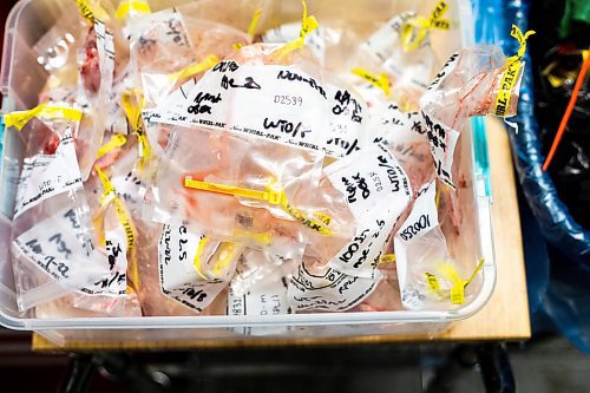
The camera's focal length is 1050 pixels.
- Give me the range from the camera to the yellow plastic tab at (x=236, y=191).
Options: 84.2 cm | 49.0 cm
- 84.2 cm
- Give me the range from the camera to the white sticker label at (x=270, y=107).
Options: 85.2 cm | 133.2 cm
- 85.2 cm
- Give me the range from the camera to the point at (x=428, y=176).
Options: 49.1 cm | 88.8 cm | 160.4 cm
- 88.8 cm
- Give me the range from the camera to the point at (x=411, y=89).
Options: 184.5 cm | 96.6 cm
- 96.6 cm
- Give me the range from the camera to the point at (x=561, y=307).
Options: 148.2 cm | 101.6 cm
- 101.6 cm
